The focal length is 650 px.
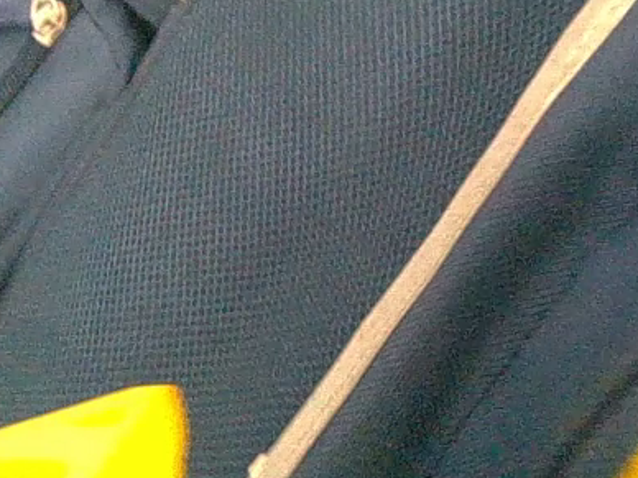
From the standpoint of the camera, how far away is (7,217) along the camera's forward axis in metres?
0.183

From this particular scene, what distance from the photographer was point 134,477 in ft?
0.276

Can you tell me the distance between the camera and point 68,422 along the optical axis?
0.082 meters

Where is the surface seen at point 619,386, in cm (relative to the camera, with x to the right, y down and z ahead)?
(3.2, 1.6, 7.0)

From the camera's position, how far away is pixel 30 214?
18.2cm

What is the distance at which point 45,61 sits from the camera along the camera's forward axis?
0.192 meters

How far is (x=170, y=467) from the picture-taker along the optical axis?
3.94 inches

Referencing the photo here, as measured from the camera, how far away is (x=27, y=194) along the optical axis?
0.600 ft

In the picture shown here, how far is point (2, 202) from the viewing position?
0.183 meters

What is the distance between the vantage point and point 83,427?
8.0 centimetres
